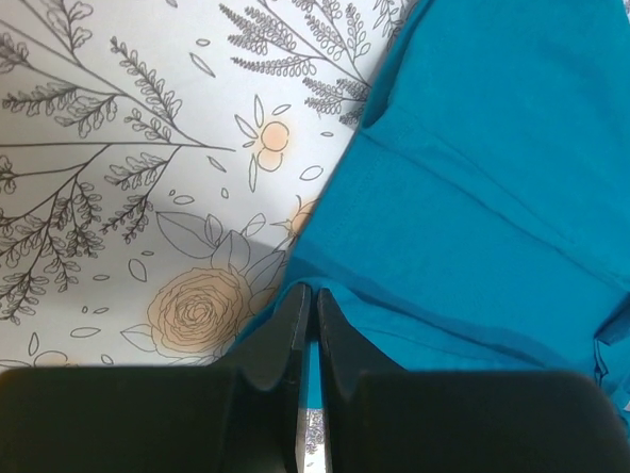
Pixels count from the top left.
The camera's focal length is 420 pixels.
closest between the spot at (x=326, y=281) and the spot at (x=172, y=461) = the spot at (x=172, y=461)
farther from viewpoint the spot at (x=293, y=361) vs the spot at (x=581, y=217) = the spot at (x=581, y=217)
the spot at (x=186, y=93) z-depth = 125 mm
